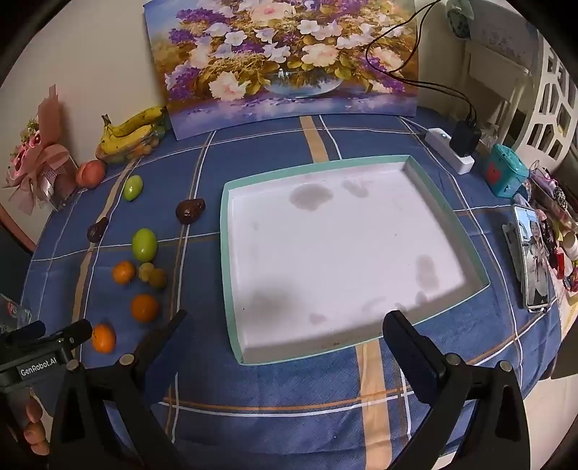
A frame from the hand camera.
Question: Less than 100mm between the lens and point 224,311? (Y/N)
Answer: N.

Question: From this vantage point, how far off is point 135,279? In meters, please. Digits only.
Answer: 0.252

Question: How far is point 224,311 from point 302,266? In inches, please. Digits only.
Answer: 3.8

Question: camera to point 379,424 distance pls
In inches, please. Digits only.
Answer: 5.8

